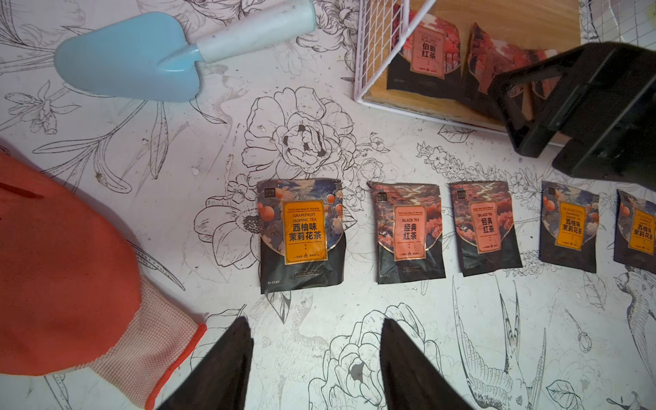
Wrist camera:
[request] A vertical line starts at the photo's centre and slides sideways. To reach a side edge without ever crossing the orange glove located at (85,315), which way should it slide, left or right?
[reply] right
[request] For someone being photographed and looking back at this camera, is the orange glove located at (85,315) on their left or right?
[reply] right
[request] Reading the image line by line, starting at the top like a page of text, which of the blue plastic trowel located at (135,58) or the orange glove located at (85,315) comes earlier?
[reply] the blue plastic trowel
